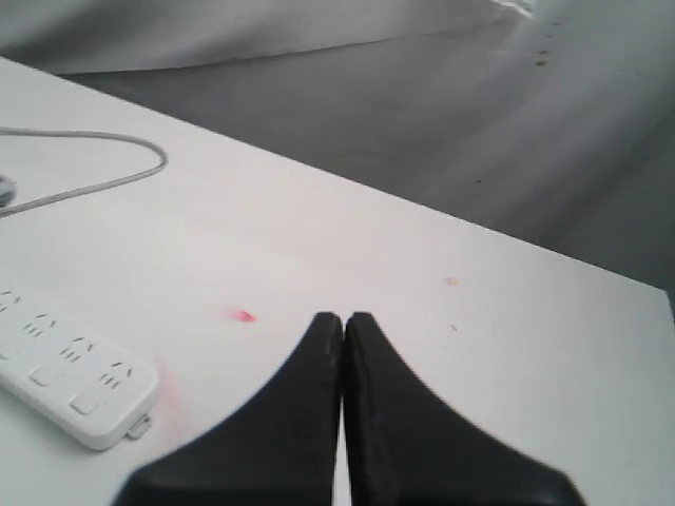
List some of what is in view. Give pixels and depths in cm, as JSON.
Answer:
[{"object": "power strip", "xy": [63, 373], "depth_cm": 41.4}]

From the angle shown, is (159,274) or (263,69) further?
(263,69)

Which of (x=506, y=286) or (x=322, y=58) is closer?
(x=506, y=286)

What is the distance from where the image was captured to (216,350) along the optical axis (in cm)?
49.0

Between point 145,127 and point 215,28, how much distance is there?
0.302 metres

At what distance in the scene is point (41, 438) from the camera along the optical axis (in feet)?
1.319

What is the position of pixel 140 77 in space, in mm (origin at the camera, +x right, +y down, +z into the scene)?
(-394, -310, 1050)

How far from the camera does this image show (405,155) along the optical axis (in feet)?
3.281

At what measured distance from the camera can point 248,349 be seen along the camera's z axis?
49.8cm

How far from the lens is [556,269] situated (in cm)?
67.4

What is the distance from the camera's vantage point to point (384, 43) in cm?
88.6

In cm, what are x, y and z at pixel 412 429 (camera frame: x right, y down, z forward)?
(1.0, 2.6, 6.9)

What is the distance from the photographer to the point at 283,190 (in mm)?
692

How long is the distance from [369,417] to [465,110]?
90.5 centimetres

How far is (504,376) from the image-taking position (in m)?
0.529

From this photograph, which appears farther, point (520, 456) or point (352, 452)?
point (352, 452)

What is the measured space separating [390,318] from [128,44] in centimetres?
78.8

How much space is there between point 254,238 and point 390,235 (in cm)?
17.4
